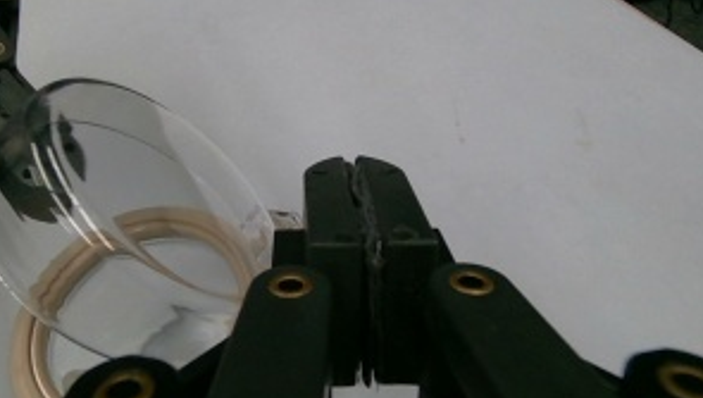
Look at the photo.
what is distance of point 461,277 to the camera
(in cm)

7.4 centimeters

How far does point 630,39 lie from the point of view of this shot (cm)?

37.8 centimeters

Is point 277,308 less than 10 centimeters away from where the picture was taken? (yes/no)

Yes

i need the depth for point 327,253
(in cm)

7.9 centimeters

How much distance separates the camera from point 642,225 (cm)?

28.9 centimeters

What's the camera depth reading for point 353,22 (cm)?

38.8 centimeters

